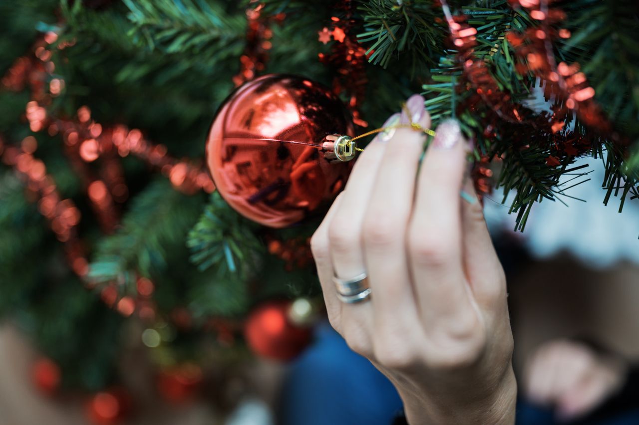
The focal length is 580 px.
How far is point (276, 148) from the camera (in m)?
0.285
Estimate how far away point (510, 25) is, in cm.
26.9
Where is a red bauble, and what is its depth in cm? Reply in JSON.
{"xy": [276, 149], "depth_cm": 28.5}
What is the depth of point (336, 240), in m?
0.255
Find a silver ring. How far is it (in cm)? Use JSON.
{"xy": [352, 288], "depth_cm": 25.9}
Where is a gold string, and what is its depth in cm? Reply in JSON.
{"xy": [397, 125], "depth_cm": 26.0}
